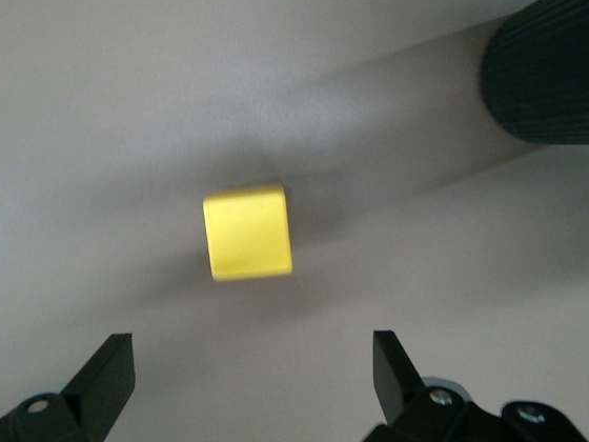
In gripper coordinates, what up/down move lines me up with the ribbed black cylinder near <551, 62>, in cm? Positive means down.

-12.1

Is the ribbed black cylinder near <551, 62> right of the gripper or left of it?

right

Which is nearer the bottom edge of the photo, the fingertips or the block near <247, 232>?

The fingertips.

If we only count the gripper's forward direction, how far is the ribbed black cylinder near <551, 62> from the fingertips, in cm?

6.3

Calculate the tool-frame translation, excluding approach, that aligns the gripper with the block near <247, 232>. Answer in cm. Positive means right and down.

[-0.8, -2.6]

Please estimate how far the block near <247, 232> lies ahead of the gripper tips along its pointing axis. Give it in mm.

85

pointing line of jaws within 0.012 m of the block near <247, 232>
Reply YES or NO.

NO.

